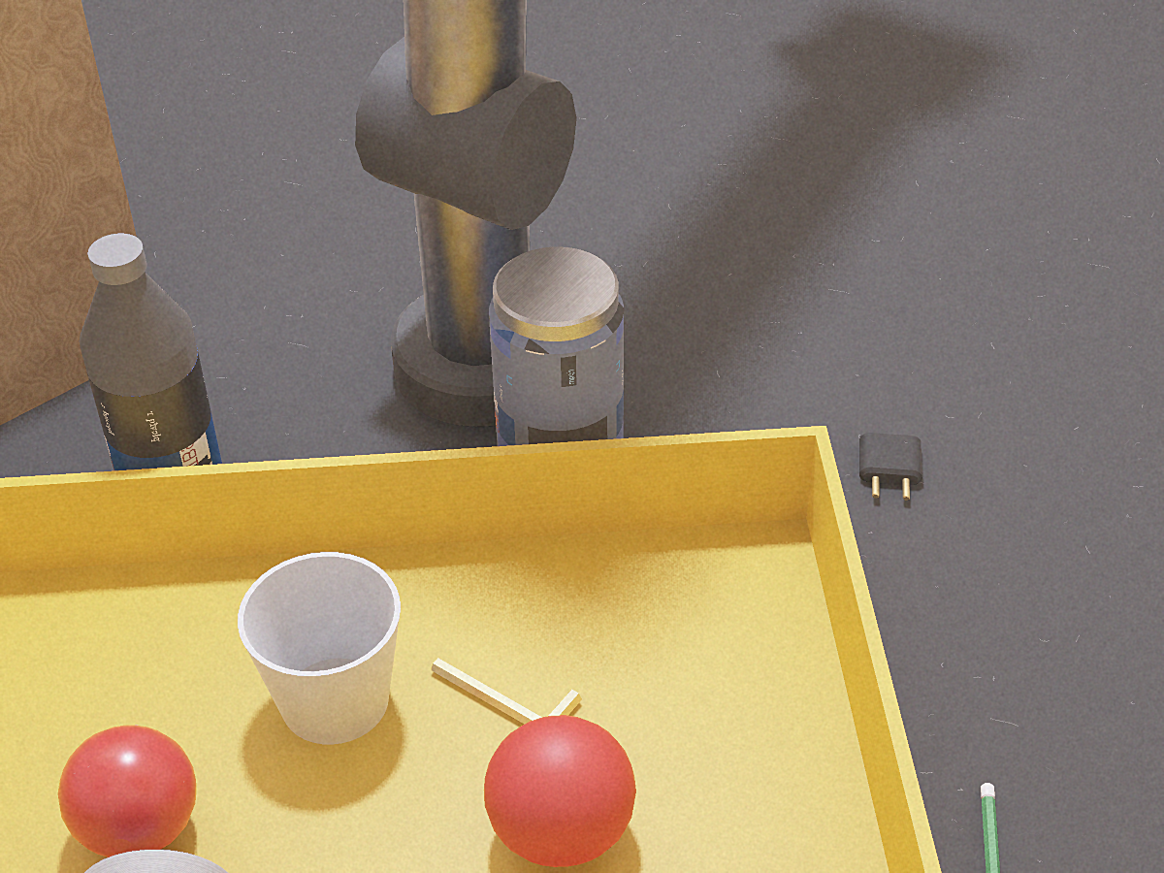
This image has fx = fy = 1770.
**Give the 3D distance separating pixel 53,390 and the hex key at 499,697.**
0.408 metres

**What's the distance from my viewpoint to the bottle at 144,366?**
1.004 metres

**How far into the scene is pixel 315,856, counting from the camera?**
0.930 metres

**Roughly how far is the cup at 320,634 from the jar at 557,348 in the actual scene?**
0.213 metres

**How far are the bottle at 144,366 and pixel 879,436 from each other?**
0.461 metres

